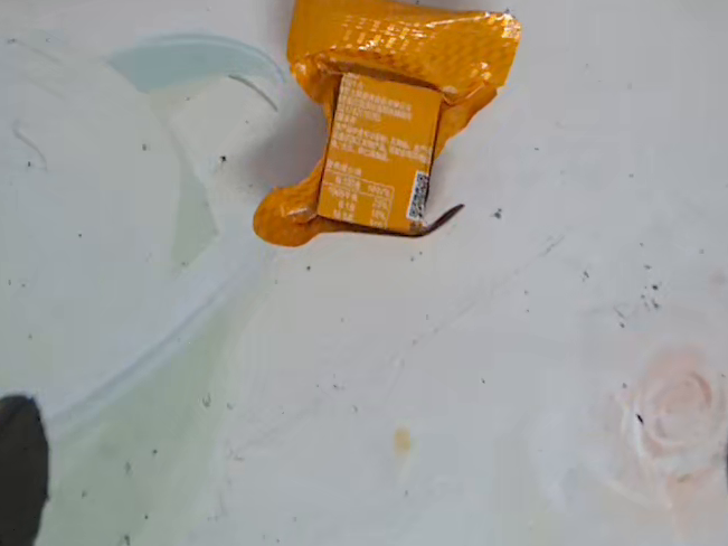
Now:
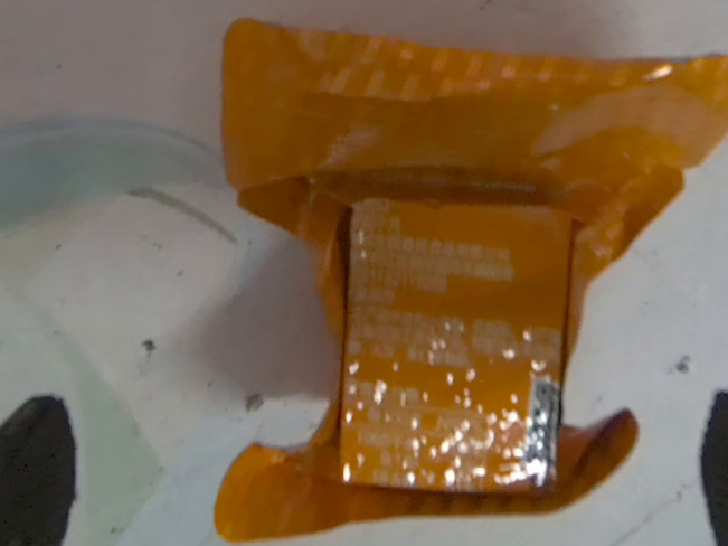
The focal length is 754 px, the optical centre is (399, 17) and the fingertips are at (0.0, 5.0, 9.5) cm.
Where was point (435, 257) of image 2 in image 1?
[377, 104]
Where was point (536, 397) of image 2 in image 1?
[416, 181]
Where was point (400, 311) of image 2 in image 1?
[357, 128]
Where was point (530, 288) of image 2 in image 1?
[419, 125]
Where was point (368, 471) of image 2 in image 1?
[331, 210]
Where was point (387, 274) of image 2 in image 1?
[353, 109]
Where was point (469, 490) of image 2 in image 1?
[379, 226]
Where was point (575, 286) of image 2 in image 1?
[441, 132]
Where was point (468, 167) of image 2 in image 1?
[398, 62]
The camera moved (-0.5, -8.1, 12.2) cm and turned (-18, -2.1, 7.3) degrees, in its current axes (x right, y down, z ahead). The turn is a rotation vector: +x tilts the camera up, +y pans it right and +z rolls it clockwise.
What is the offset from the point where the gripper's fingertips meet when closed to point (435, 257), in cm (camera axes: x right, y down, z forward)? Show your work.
Match in image 1: (377, 104)
Lens distortion: small
With the camera's turn undone = (377, 104) rotated by (18, 2.1, -7.3) degrees = (401, -134)
Parallax in y = -134 - 257 = -391 px
Pixels from centre = -134 - 17 = -151 px
Depth = (focal length * move down - pixels from centre * move ahead) / parallax = (754 * (-8.1) - (-151) * 12.2) / (-391) = (-6107.4 - (-1842.2)) / (-391) = -4265.2 / (-391) = 10.9 cm
Right of the camera ~ 0.5 cm
Down from the camera ~ 3.3 cm
From the fingertips = (right, down, depth) - fingertips = (0.5, 3.3, 10.9) - (0.0, 5.0, 9.5) = (0.5, -1.7, 1.4) cm
Would the fingertips close on that exact spot? no
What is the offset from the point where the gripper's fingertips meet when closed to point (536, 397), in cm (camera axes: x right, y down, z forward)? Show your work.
Match in image 1: (416, 181)
Lens distortion: small
With the camera's turn undone = (416, 181) rotated by (18, 2.1, -7.3) degrees = (449, -63)
Parallax in y = -63 - 397 = -460 px
Pixels from centre = -63 - 17 = -80 px
Depth = (focal length * move down - pixels from centre * move ahead) / parallax = (754 * (-8.1) - (-80) * 12.2) / (-460) = (-6107.4 - (-976)) / (-460) = -5131.4 / (-460) = 11.2 cm
Right of the camera ~ 2.0 cm
Down from the camera ~ 5.3 cm
From the fingertips = (right, down, depth) - fingertips = (2.0, 5.3, 11.2) - (0.0, 5.0, 9.5) = (2.0, 0.3, 1.7) cm
Would the fingertips close on that exact spot? maybe
